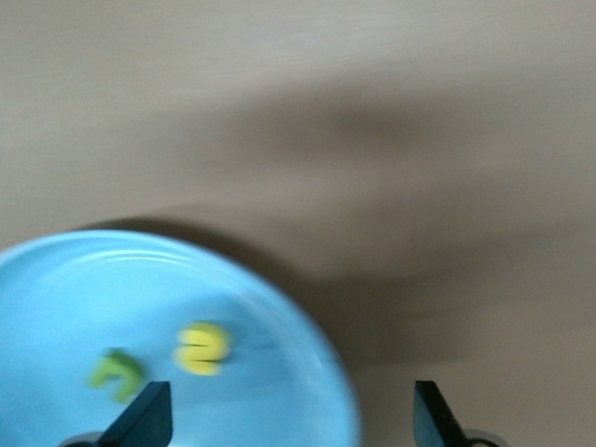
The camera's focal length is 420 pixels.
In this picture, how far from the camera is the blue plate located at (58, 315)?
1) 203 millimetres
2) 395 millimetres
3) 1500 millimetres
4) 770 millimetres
1) 203 millimetres
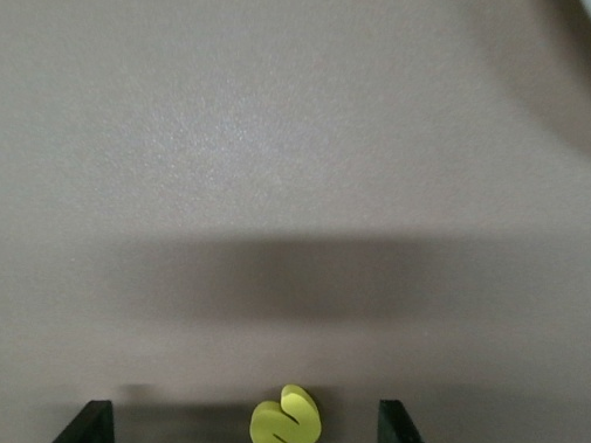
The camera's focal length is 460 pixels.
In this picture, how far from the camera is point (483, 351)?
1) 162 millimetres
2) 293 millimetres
1) 162 millimetres
